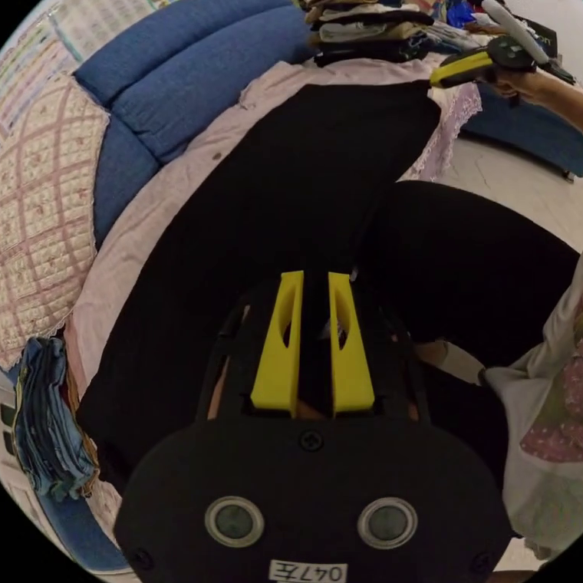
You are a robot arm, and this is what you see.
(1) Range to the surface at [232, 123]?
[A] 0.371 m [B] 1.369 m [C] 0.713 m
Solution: [C]
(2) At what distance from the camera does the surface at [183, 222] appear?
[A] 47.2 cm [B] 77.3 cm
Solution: [A]
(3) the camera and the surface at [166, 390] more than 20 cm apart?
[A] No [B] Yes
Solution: [B]
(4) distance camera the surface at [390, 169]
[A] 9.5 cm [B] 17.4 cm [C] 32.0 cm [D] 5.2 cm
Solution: [C]
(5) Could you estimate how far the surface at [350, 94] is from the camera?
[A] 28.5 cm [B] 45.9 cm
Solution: [B]
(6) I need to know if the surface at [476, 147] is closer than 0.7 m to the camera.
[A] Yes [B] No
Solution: [B]
